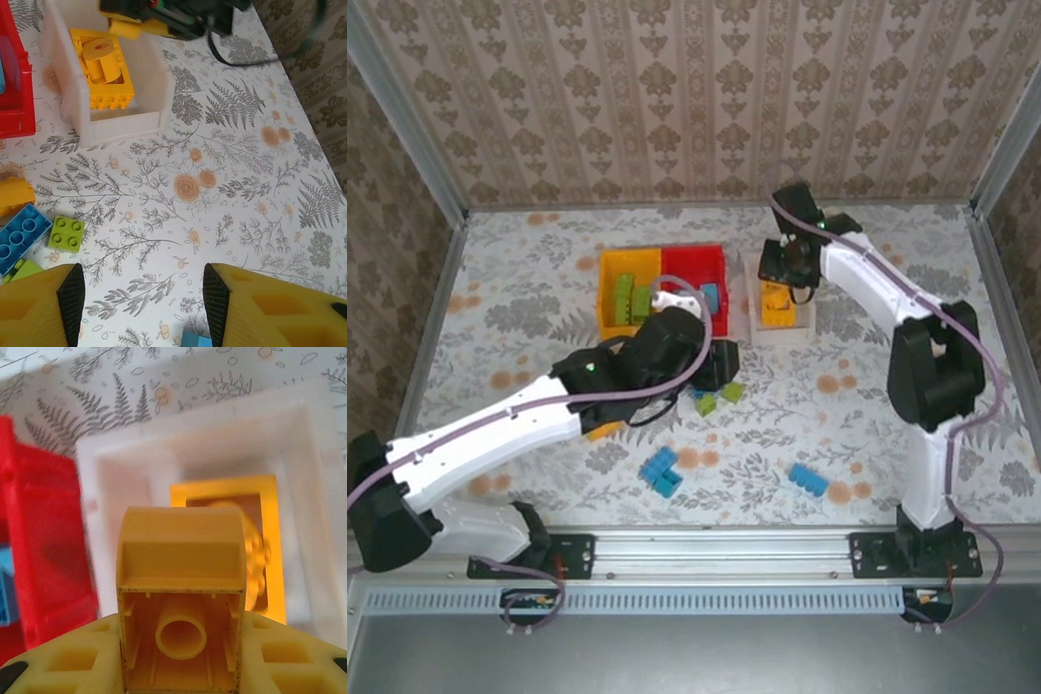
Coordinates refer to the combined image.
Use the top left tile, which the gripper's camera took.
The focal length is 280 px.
the blue block at (14, 238) sideways distance from gripper: Left by 4.7 in
fingertips to the blue block at (14, 238) along approach axis: 5.5 in
jaw tip to the lime square at (66, 233) distance: 8.1 in
